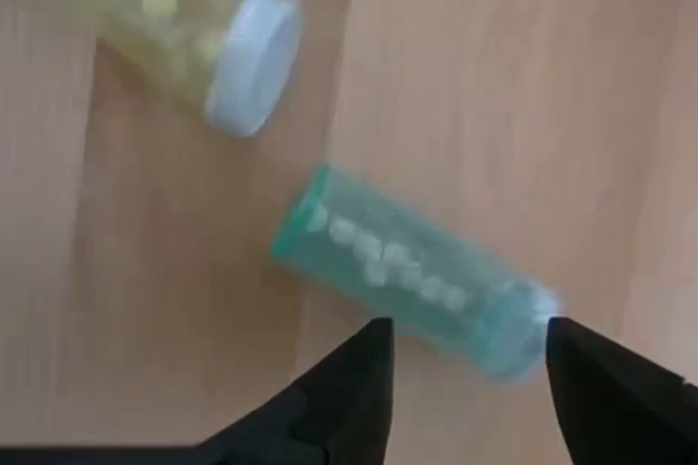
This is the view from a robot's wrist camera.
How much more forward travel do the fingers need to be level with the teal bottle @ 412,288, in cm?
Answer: Roughly 0.7 cm
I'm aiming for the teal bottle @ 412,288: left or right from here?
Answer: Left
